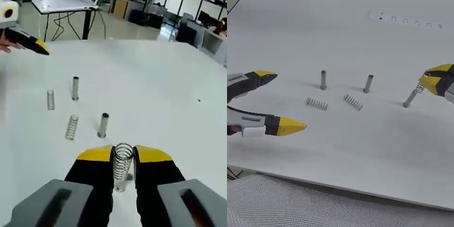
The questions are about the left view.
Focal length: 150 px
Quick one: depth of the held spring near (123, 164)? Answer in a sentence.
Answer:
Seen from the camera, the held spring near (123, 164) lies at a depth of 5.0 inches.
For this image, determine the depth of the surface at (116, 69). Answer in a sentence.
Answer:
The surface at (116, 69) lies at roughly 20.5 inches from the camera.
Depth reading at the surface at (210, 18)? Answer in a sentence.
Answer:
From the lens, the surface at (210, 18) is about 128.9 inches away.
